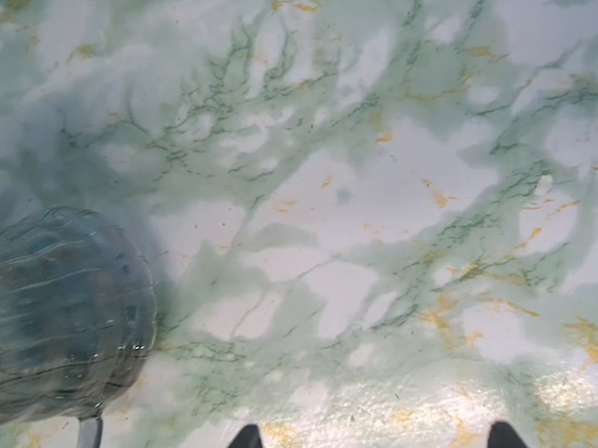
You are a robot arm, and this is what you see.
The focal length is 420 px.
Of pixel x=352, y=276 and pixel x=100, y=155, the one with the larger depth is pixel x=100, y=155.
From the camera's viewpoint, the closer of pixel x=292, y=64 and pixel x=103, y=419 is pixel x=292, y=64.
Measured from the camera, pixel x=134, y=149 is 27.0 cm away.
